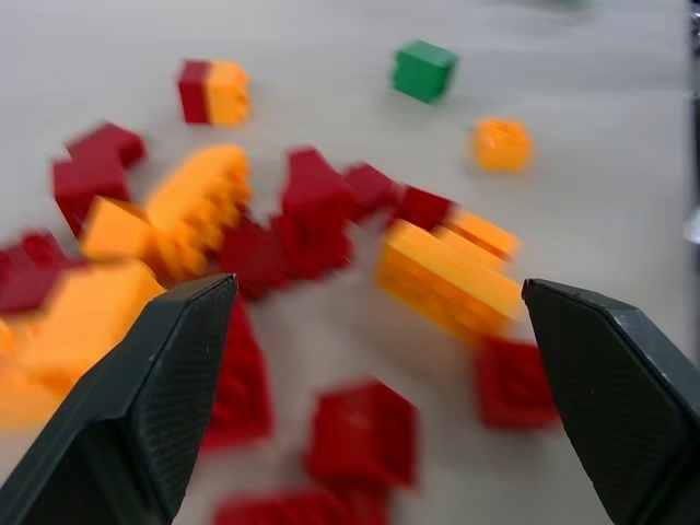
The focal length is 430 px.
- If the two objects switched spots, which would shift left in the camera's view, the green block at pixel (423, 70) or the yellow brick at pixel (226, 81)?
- the green block
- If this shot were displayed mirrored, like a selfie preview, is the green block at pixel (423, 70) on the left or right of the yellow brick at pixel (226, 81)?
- left
